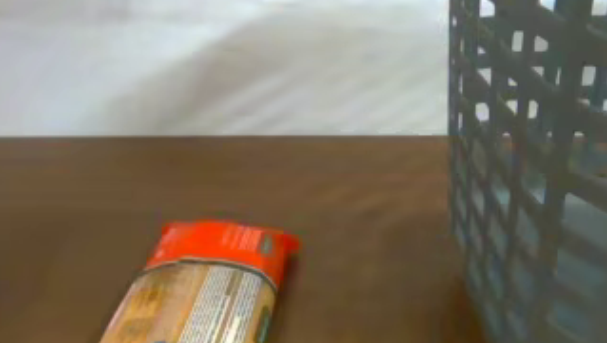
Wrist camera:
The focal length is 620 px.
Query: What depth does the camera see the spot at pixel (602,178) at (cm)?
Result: About 19.6 cm from the camera.
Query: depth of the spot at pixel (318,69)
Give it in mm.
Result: Around 608 mm.
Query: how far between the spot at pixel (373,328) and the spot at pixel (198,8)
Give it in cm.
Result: Approximately 35.4 cm.
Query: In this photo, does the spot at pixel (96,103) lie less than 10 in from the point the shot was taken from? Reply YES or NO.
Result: NO
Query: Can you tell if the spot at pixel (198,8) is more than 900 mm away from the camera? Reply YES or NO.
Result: NO
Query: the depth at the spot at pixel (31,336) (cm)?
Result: It's about 36.3 cm away.
